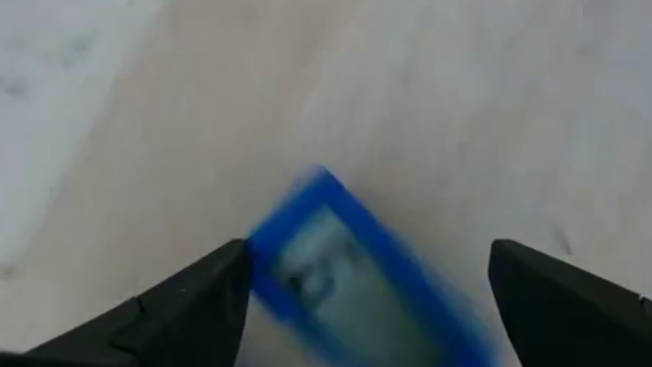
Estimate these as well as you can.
What distance separates the blue rectangular block at (363, 291) from the surface at (304, 210)?
Options: 2.7 cm | 5.7 cm
Answer: 2.7 cm
distance camera the surface at (304, 210)
Options: 7.9 cm | 18.6 cm | 12.1 cm | 28.6 cm
Answer: 12.1 cm
For this photo, is the surface at (600, 286) or the blue rectangular block at (363, 291) closer to the camera?
Options: the surface at (600, 286) | the blue rectangular block at (363, 291)
Answer: the surface at (600, 286)
Estimate how far from the lens the surface at (637, 220) is.
Options: 12.5 cm | 6.8 cm
Answer: 12.5 cm
I'd like the distance from the camera to the surface at (227, 209).
Options: 23.8 cm | 12.3 cm | 6.4 cm
Answer: 12.3 cm
What's the distance to the surface at (253, 187) from the camera position?
Options: 12.4 cm | 25.3 cm
Answer: 12.4 cm
In this picture, how far from the camera is the surface at (604, 193)?
Options: 12.5 cm | 3.2 cm | 1.6 cm | 6.3 cm
Answer: 12.5 cm
